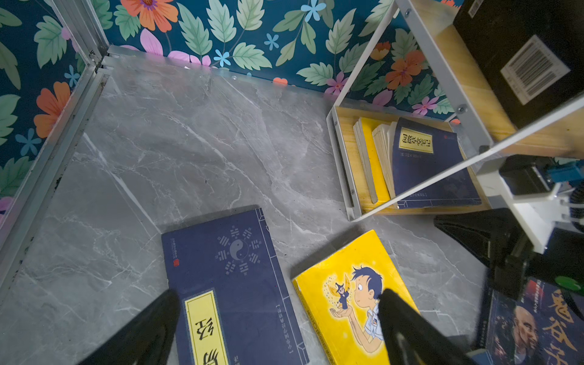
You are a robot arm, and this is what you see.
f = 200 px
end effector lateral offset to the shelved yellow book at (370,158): 14.9 cm right
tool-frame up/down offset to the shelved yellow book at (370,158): 2.4 cm down
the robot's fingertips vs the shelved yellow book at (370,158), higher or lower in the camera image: lower
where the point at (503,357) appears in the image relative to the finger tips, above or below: below
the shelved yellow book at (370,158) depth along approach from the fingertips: 24.8 cm
